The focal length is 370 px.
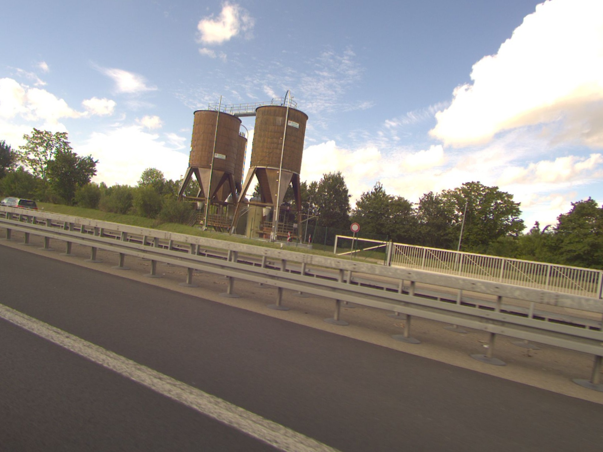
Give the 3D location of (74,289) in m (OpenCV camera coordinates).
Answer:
(-4.27, 1.16, 6.83)

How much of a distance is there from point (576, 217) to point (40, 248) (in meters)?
44.6

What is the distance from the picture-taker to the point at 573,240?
3780cm

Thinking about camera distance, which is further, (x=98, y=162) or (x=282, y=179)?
(x=98, y=162)

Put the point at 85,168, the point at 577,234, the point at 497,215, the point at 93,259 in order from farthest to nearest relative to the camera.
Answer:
the point at 85,168, the point at 497,215, the point at 577,234, the point at 93,259

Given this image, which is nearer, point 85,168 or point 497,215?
point 497,215

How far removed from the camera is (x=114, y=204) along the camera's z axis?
1581 inches

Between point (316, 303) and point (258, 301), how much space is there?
1701 millimetres

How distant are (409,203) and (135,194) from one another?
3434cm

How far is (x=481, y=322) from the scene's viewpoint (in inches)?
226

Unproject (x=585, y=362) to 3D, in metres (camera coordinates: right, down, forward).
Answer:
(5.26, 2.44, 7.04)

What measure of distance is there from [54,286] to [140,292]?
154cm

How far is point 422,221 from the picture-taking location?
48.9 metres

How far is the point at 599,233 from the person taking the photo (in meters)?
37.5

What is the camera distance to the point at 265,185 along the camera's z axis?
44.4m

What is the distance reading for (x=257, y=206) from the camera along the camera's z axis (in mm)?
51269

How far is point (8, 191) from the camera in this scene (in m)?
52.1

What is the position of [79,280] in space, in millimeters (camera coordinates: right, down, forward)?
(-4761, 1123, 7795)

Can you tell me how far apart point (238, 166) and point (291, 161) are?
1939 centimetres

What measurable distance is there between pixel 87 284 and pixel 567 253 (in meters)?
45.1

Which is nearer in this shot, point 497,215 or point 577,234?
point 577,234

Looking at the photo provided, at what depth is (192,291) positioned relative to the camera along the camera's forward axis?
832 cm

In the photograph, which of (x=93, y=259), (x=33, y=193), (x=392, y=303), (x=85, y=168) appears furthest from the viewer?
(x=33, y=193)
